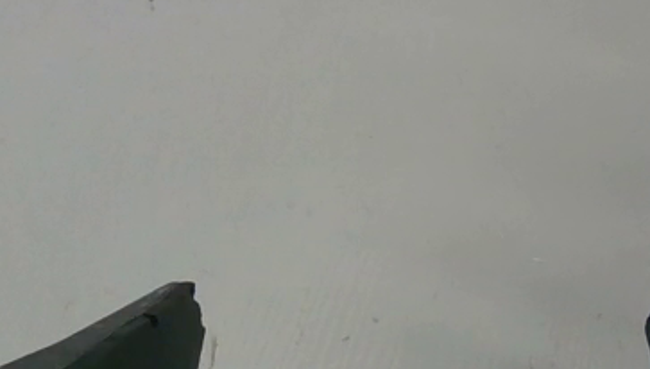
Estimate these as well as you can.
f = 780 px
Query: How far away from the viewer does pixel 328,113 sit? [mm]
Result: 408 millimetres.
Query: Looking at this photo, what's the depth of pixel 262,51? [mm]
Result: 437 millimetres from the camera.
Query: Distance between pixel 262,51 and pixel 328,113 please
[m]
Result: Estimated: 0.059 metres.
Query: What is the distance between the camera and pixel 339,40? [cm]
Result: The depth is 41.9 centimetres.
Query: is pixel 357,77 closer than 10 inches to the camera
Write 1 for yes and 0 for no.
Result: 0
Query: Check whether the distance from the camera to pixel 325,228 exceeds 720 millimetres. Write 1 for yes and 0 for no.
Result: 0
